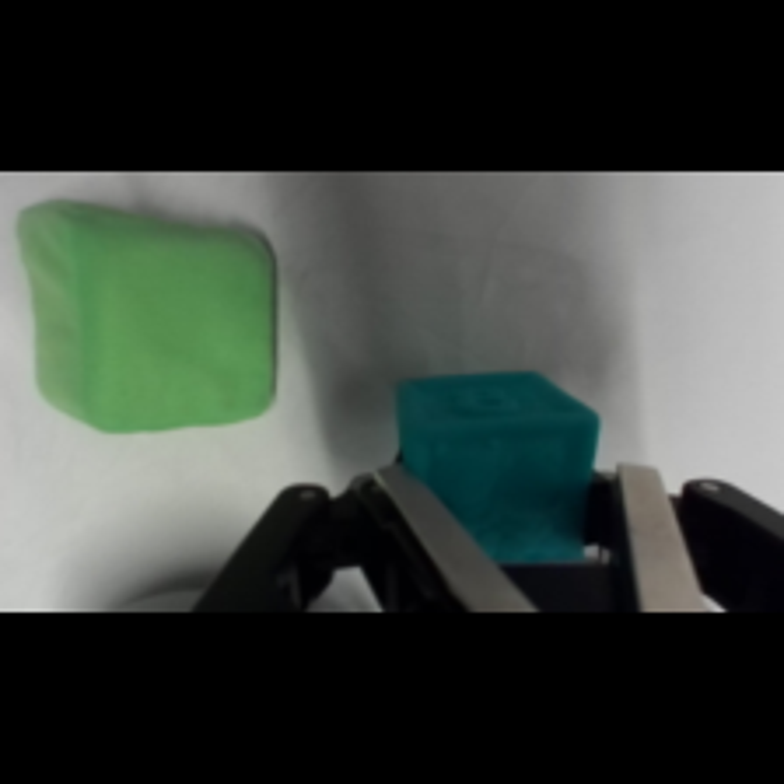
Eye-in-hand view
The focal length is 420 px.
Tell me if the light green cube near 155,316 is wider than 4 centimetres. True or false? true
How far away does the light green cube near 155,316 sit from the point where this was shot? 14.2 centimetres, roughly.
